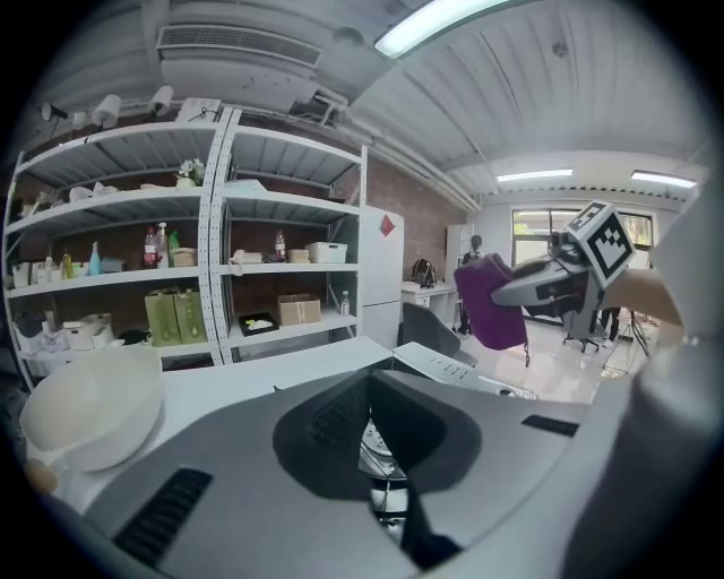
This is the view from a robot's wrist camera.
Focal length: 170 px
| closest to lens, the point at (365, 208) or the point at (422, 420) | The point at (422, 420). |
| viewer distance to the point at (253, 171) | 1.2 m. |
| the point at (517, 366) z-depth | 1.5 m. |
| depth at the point at (473, 148) | 1.9 m. |
| more distant: the point at (384, 179) or the point at (406, 386) | The point at (384, 179). |
| 3D dist the point at (406, 386) to the point at (517, 366) | 2.5 m. |
| spatial distance the point at (384, 179) to the point at (422, 420) | 2.7 m. |
